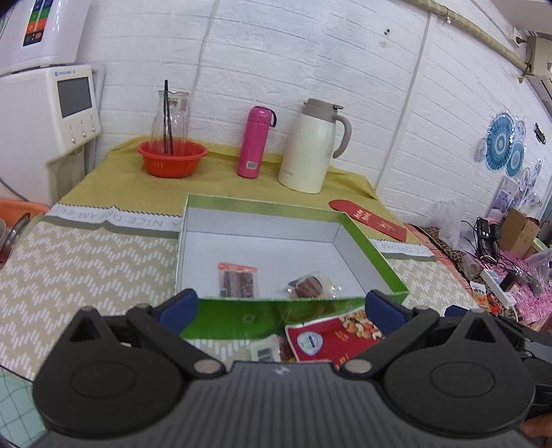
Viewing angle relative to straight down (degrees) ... 62°
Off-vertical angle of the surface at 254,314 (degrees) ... 2°
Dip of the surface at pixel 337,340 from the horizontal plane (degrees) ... 22°
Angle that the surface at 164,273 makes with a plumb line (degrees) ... 90°
